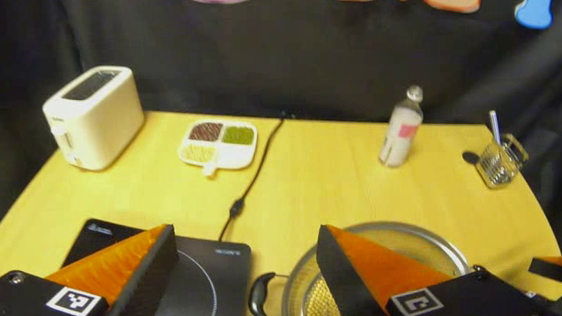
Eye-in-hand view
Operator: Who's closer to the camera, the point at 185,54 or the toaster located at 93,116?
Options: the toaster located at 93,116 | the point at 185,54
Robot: the toaster located at 93,116
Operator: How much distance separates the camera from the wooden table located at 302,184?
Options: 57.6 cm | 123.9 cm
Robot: 57.6 cm
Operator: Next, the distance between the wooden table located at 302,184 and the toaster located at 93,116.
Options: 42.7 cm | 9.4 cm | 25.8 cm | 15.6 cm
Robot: 42.7 cm
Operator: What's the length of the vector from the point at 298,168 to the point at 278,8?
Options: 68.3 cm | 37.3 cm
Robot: 37.3 cm
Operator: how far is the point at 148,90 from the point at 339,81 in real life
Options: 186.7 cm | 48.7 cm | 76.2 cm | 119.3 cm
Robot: 48.7 cm
